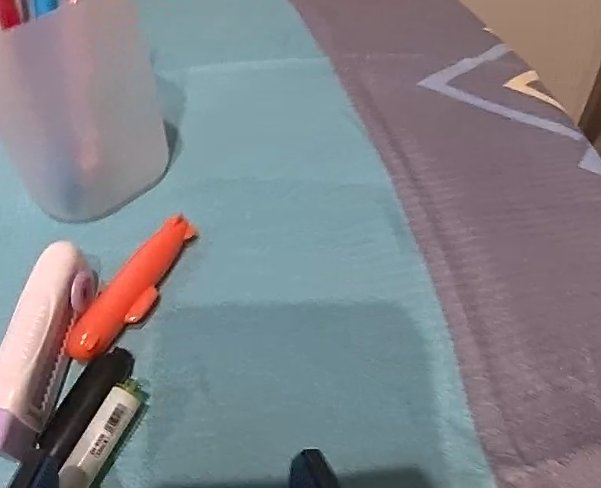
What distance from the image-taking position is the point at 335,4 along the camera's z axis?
0.349m

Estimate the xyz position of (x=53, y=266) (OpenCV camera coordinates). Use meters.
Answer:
(-0.083, 0.006, 0.146)

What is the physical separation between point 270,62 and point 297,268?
15.7 cm

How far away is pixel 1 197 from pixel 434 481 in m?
0.223

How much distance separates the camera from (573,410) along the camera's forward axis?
15.0 centimetres

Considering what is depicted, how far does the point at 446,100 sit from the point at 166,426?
0.757 feet

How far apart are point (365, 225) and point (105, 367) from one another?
0.116 m

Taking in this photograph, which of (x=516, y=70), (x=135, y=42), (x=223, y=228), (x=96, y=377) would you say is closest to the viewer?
(x=96, y=377)

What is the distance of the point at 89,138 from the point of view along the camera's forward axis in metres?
0.165

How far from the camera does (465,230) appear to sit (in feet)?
0.657

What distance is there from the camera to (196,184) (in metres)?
0.208

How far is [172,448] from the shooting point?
13.2 cm

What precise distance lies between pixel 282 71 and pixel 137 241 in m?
0.146

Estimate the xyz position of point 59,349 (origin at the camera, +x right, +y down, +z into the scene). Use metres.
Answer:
(-0.079, 0.034, 0.141)

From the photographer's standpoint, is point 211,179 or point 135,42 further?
point 211,179

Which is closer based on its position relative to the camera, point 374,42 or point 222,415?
point 222,415

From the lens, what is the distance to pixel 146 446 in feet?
0.433

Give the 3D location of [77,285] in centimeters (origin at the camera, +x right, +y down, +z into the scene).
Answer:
(-7.4, 1.3, 14.7)

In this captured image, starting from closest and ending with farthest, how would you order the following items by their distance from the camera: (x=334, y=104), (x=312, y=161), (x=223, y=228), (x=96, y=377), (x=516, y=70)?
(x=96, y=377)
(x=223, y=228)
(x=312, y=161)
(x=334, y=104)
(x=516, y=70)

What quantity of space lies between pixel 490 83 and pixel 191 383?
26.1 cm

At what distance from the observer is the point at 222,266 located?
0.179 metres

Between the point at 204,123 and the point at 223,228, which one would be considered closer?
the point at 223,228

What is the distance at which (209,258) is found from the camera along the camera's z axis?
18.1 cm
